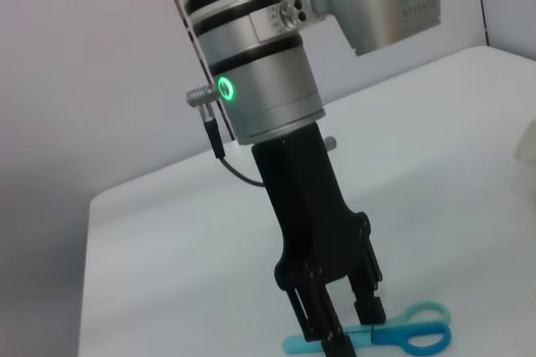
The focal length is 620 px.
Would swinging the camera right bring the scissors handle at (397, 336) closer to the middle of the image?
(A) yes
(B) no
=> A
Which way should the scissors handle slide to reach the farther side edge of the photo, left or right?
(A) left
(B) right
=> A
